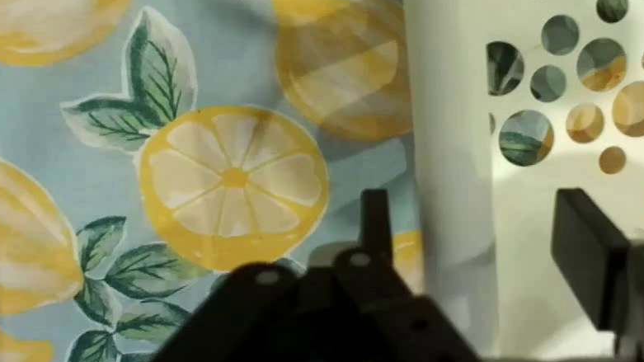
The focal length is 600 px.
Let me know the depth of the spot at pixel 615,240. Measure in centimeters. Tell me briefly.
It's 13.0cm away.

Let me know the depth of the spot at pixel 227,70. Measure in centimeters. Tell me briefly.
It's 25.7cm away.

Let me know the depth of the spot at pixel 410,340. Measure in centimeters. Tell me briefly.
It's 9.3cm away.

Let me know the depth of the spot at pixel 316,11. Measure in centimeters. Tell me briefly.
It's 25.2cm away.

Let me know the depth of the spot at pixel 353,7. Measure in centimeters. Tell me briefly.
It's 25.1cm away.

